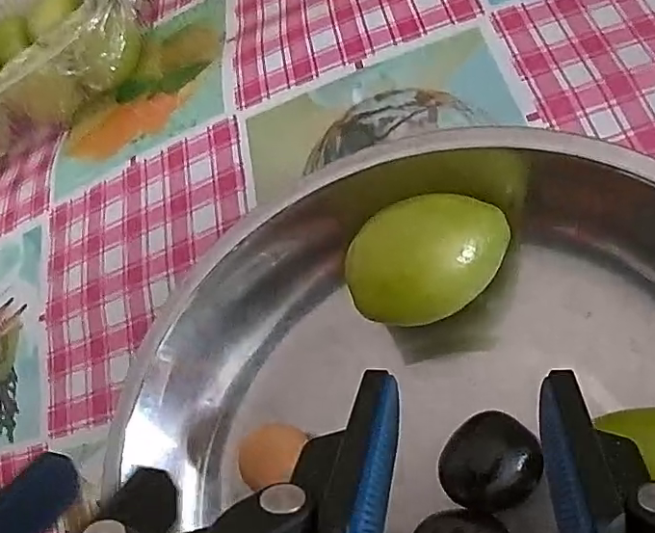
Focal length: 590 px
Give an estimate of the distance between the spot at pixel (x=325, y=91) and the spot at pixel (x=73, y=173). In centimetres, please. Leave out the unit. 15.2
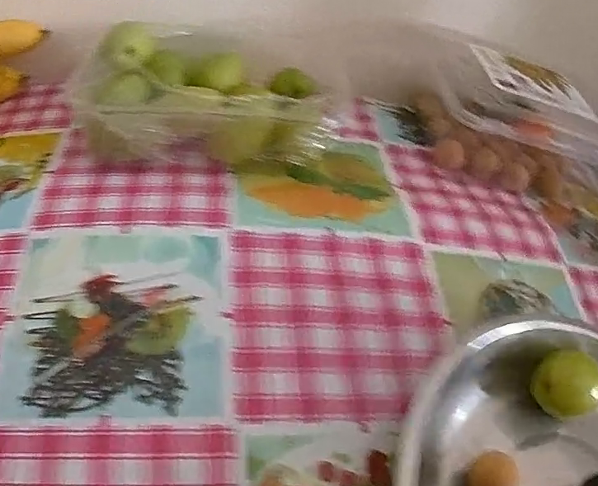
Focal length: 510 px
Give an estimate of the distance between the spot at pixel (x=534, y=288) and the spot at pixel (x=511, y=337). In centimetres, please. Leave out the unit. 8.9
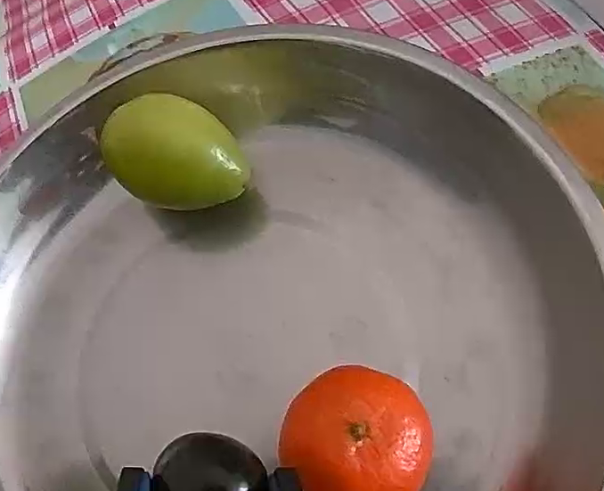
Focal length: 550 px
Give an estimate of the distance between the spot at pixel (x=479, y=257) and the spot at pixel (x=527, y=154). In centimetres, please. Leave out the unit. 3.6
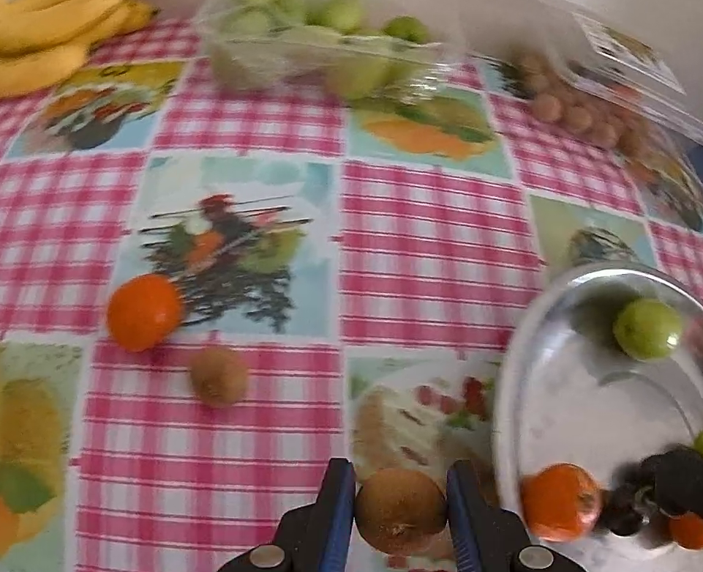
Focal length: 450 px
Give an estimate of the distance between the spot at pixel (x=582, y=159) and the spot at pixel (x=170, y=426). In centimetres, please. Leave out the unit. 35.3
